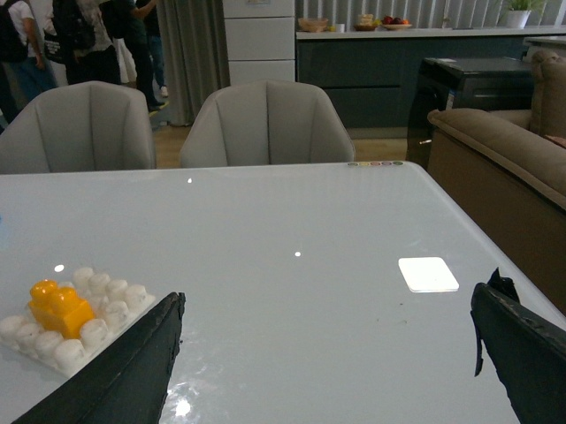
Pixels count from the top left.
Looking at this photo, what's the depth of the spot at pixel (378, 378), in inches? It's about 14.4 inches away.
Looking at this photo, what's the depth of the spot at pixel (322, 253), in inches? It's about 22.0 inches away.
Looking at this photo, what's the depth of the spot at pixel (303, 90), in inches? It's about 38.2 inches away.
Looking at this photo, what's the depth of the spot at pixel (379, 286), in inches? It's about 19.2 inches away.
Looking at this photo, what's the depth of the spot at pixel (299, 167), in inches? It's about 33.8 inches away.
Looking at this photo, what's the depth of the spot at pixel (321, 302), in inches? It's about 18.3 inches away.
